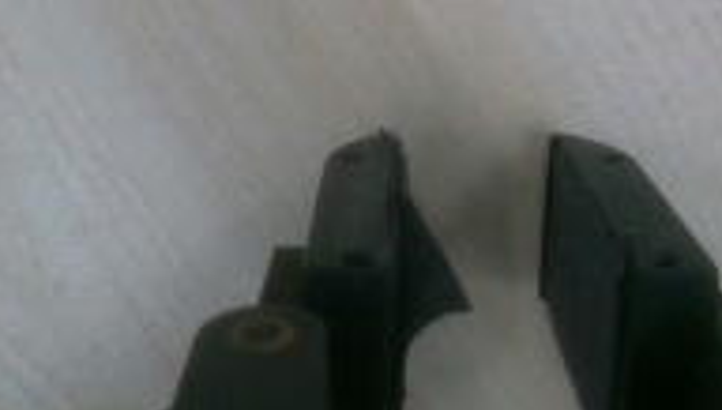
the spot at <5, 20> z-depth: 0.11 m.
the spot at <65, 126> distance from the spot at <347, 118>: 0.04 m.
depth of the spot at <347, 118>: 0.11 m.
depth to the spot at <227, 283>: 0.12 m.
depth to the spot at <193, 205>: 0.12 m.
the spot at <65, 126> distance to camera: 0.11 m.
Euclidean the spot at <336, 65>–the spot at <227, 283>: 0.04 m.
